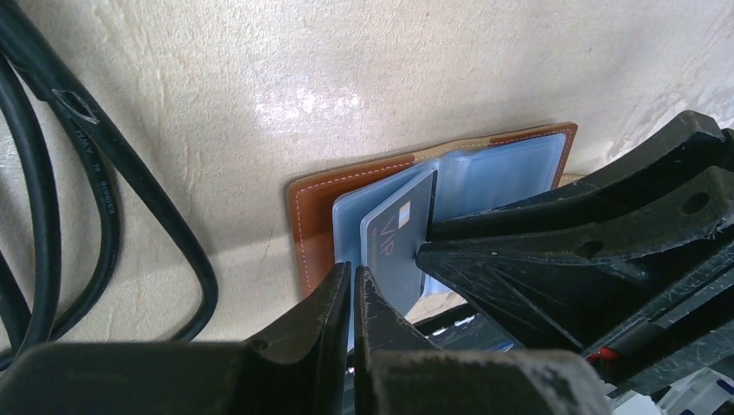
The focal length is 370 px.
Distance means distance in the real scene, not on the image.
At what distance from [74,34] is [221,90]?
3.7 cm

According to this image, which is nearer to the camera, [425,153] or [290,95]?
[290,95]

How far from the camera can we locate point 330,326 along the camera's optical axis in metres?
0.086

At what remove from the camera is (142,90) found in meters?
0.108

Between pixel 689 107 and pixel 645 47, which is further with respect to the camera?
pixel 689 107

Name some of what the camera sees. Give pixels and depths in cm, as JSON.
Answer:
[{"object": "grey credit card marked VIP", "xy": [400, 241], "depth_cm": 16.7}, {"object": "brown card holder", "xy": [306, 224], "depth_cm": 15.8}]

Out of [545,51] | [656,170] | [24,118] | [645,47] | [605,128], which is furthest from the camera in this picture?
[605,128]

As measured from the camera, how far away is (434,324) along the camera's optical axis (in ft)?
0.858

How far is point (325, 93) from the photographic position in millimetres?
135

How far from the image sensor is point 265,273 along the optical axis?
0.166 metres

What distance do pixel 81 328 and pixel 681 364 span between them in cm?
21.4

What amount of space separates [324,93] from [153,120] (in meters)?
0.056

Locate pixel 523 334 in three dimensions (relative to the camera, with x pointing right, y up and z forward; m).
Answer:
(0.068, -0.056, 0.167)

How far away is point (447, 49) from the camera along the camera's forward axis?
149mm

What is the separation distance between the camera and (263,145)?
13.4 cm

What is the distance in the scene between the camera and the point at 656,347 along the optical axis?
0.131 meters

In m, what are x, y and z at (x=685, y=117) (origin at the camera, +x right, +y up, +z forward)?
(0.117, 0.035, 0.138)

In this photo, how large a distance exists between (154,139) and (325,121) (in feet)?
0.188
